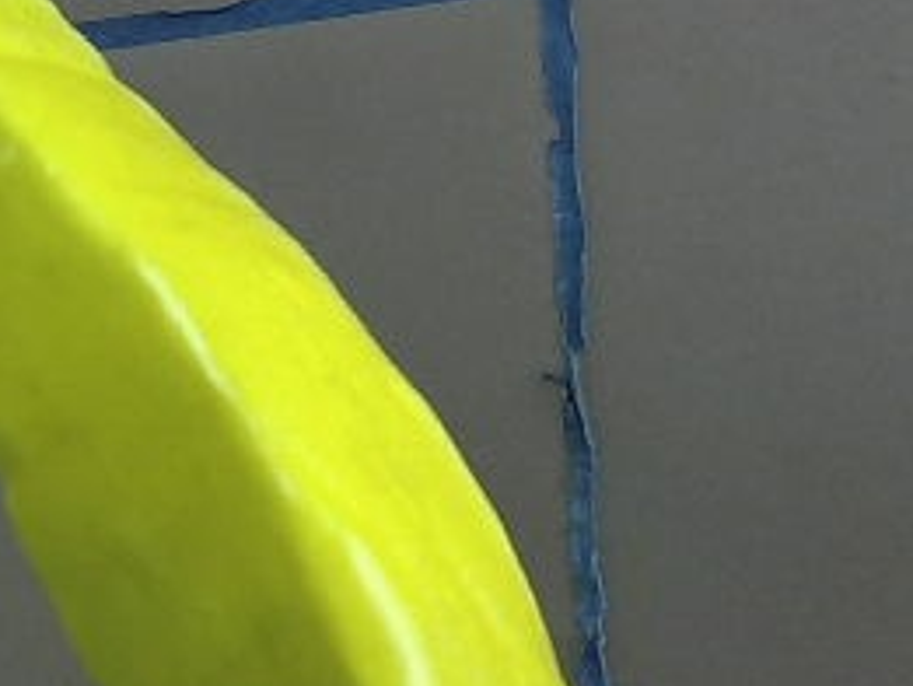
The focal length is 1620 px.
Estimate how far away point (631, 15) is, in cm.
41.7
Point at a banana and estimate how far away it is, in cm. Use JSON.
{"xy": [267, 551], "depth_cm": 12.1}
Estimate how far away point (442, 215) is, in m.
0.42
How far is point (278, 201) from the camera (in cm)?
43.4
